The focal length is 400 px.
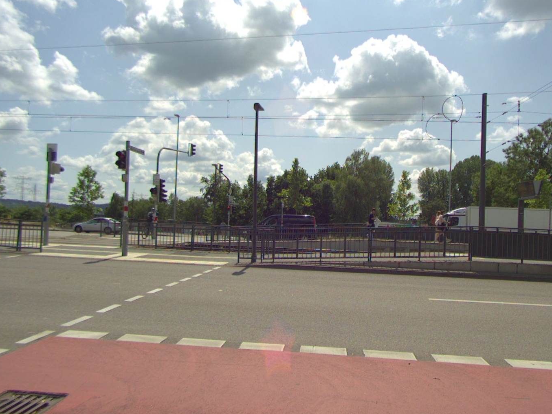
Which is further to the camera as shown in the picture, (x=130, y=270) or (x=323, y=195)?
(x=323, y=195)

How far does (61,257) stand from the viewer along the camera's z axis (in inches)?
459

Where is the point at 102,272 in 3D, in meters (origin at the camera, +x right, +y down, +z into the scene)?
(-3.94, 1.43, 9.31)

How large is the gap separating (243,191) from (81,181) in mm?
30379

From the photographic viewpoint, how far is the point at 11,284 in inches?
293

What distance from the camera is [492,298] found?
7325 millimetres

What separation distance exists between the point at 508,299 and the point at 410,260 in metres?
3.87

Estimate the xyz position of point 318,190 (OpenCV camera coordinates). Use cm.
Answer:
(766, -284, 7155)

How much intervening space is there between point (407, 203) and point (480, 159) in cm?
1893

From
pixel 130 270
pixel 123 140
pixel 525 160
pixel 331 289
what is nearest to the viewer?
pixel 331 289

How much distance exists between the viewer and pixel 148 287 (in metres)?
7.52

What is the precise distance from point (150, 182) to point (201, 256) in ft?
42.3

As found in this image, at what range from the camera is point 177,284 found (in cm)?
810

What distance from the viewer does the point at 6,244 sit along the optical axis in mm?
13137

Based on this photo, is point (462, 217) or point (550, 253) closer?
point (550, 253)

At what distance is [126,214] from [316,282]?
7.01 metres

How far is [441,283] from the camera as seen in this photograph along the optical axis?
30.1 ft

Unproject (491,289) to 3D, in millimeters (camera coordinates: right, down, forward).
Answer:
(4656, 1722, 8355)

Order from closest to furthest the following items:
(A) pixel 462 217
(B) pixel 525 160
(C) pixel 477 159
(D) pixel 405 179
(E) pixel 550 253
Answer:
(E) pixel 550 253, (C) pixel 477 159, (A) pixel 462 217, (D) pixel 405 179, (B) pixel 525 160

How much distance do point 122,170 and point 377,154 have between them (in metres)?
59.8

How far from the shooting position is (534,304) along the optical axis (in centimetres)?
696

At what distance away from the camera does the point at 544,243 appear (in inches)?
428

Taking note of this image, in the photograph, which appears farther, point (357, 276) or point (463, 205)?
point (463, 205)
